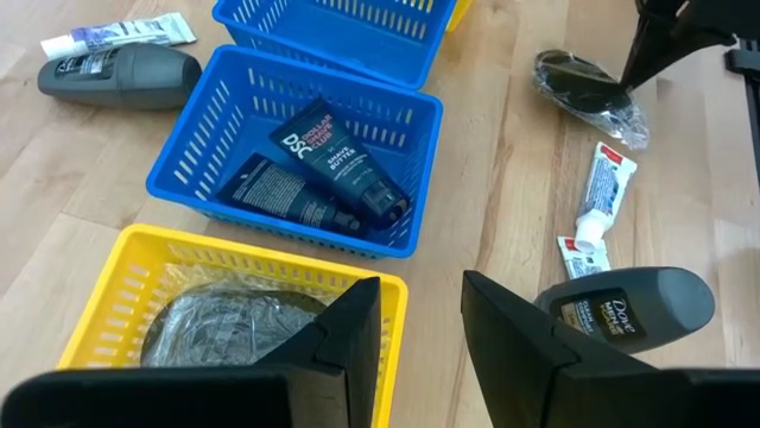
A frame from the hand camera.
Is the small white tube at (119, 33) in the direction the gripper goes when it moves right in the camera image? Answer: no
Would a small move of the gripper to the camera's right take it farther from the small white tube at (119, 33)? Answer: yes
